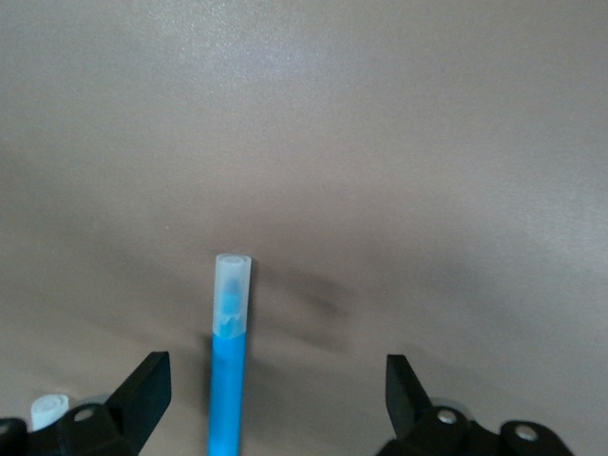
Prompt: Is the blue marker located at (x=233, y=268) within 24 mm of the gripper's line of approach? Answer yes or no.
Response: no

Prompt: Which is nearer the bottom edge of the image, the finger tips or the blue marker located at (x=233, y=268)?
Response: the finger tips

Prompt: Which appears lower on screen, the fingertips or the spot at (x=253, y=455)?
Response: the spot at (x=253, y=455)

